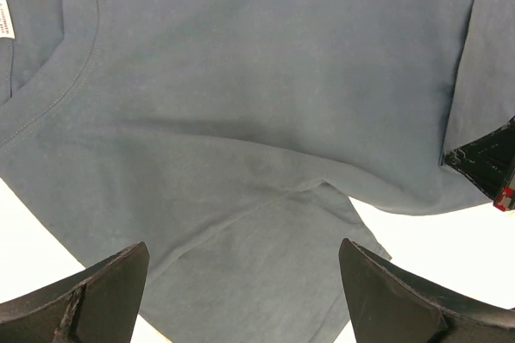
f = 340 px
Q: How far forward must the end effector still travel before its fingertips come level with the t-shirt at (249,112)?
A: 179 mm
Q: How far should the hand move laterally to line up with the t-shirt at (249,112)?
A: right 6 mm
